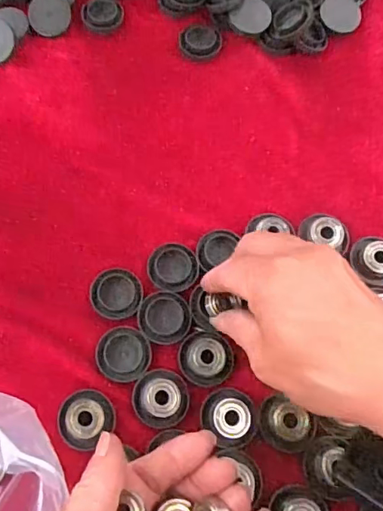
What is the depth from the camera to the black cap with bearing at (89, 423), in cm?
28.4
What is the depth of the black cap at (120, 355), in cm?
30.1
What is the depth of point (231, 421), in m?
0.280
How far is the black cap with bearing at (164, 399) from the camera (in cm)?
28.7
